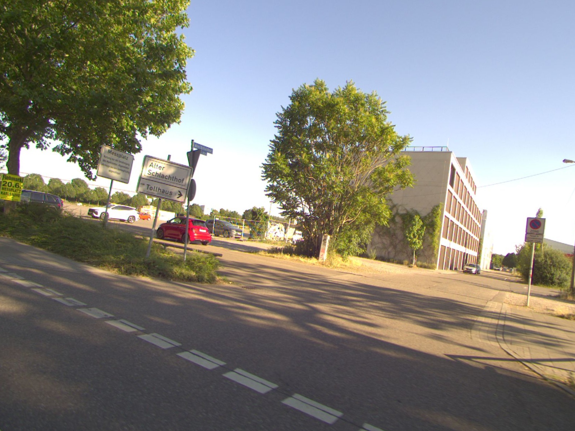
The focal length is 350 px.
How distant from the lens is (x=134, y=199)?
30.8ft

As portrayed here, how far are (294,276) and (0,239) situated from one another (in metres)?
9.45

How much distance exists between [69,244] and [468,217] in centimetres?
6908

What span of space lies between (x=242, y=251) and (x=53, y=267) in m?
14.4

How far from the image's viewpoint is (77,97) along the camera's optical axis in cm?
1089

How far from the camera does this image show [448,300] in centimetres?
1193

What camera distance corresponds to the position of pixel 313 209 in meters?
19.9

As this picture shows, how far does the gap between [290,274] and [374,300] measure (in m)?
4.26

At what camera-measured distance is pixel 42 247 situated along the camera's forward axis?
10.5 m

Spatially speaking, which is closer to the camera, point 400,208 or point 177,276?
point 177,276

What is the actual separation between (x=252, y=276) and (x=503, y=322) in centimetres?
762

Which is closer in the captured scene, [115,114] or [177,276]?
[177,276]

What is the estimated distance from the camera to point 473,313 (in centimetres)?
1001

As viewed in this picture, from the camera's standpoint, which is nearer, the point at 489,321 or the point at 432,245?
the point at 489,321

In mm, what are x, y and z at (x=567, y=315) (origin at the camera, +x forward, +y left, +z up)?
(10987, -9150, -3147)

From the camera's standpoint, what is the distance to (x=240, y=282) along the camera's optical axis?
10.6m

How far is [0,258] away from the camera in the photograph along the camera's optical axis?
27.4 feet

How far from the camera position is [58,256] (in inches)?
388

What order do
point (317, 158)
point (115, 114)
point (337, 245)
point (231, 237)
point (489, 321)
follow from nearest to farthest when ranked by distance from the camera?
point (489, 321), point (115, 114), point (337, 245), point (317, 158), point (231, 237)

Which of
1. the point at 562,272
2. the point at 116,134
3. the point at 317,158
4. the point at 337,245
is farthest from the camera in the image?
the point at 562,272

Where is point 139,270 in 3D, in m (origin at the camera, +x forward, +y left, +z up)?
(9.00, 3.66, -1.32)

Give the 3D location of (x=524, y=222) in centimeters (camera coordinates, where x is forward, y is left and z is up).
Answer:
(1328, -923, -25)

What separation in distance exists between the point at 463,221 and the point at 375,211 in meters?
47.6
